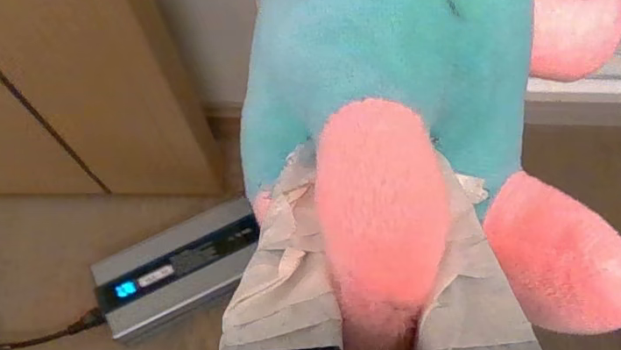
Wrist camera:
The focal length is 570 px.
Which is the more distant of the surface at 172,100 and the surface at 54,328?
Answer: surface at 54,328
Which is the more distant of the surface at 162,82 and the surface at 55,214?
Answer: surface at 55,214
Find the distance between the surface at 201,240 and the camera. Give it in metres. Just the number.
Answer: 0.729
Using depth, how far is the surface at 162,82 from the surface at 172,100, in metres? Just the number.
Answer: 0.035
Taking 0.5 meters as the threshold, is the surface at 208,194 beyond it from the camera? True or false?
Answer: true
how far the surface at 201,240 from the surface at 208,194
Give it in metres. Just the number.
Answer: 0.089
